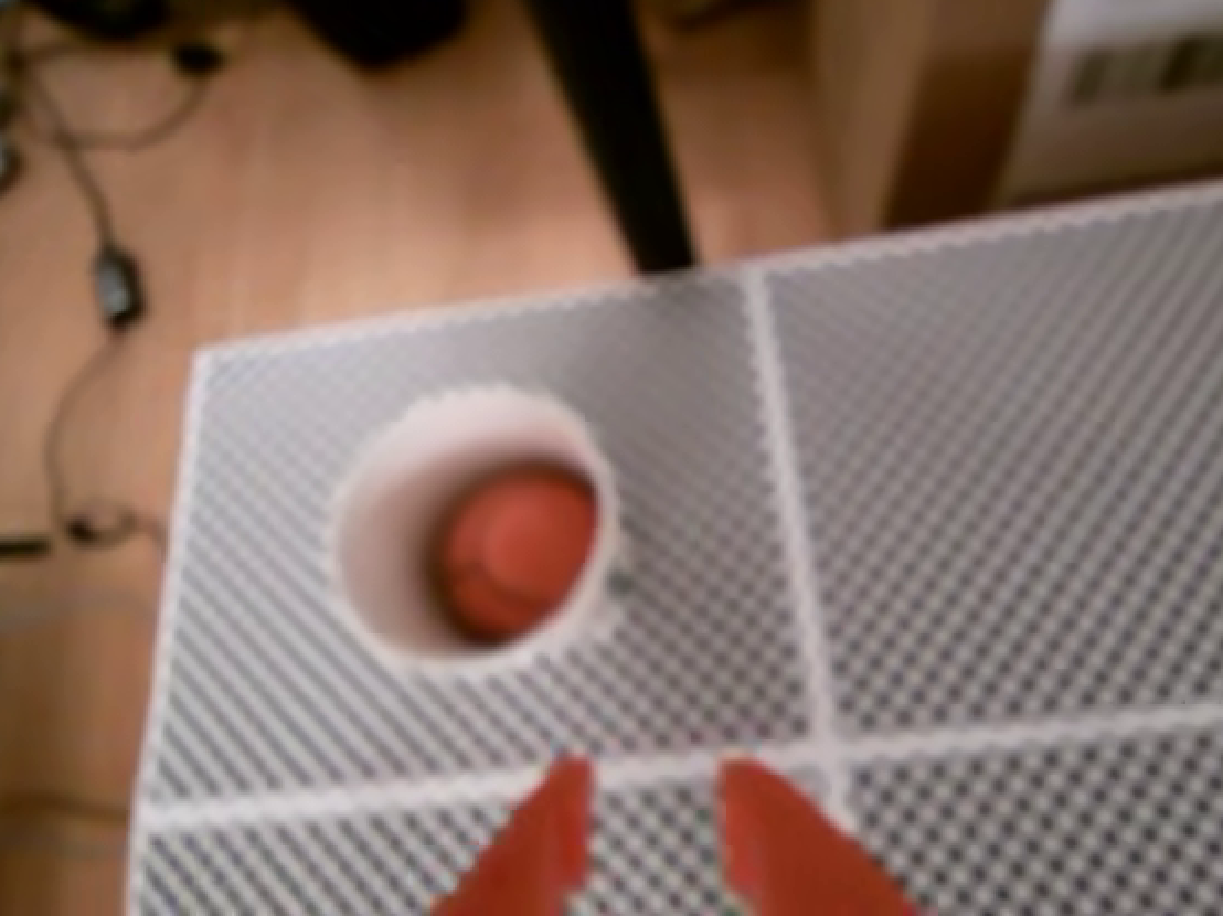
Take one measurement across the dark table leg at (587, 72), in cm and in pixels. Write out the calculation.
Real span ≈ 3.1 cm
Edge pixels: (557, 80), (645, 59)
Span in the image = √((645 − 557)² + (80 − 59)²) = 90 px
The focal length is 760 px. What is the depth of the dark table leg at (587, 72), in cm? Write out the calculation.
Distance from the camera = focal length × real span / span in the image = 760 × 3.1 / 90 = 26.2 cm
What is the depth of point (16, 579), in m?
0.839
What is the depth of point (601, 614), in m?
0.307
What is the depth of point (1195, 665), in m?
0.289
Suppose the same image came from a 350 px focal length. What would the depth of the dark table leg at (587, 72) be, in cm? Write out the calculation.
Distance from the camera = focal length × real span / span in the image = 350 × 3.1 / 90 = 12.1 cm
